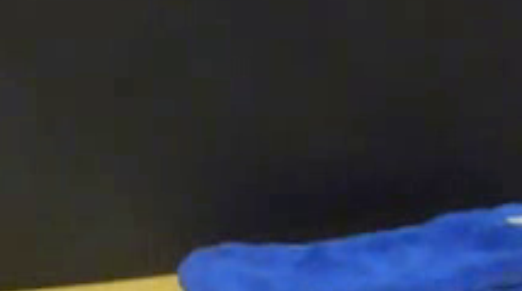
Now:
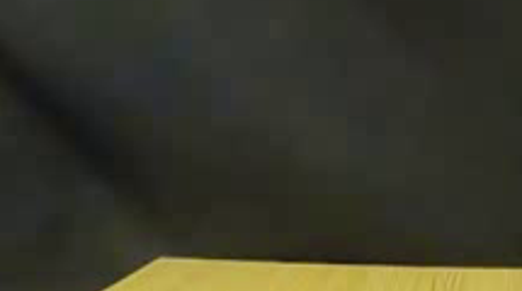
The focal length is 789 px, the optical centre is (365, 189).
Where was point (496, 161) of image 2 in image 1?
[99, 171]
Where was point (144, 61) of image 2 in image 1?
out of view
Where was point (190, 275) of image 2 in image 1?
out of view
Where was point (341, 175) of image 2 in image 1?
out of view
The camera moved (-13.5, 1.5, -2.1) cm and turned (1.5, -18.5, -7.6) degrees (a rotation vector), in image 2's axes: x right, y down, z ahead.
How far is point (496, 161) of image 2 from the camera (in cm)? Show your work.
Match in image 1: (99, 171)
Lens distortion: too large to triangulate
Depth by eye ≈ 75.9 cm
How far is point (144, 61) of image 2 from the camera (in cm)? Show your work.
Match in image 1: out of view, so can't triangulate
Depth by eye ≈ 80.0 cm
